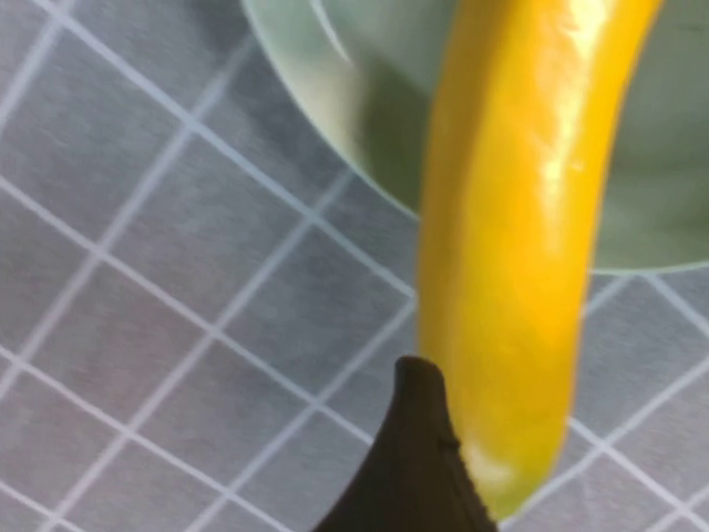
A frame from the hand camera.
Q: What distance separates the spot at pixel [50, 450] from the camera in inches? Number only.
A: 9.0
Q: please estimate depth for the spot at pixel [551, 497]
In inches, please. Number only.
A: 8.7
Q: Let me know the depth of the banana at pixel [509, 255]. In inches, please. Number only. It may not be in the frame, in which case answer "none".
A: 5.0
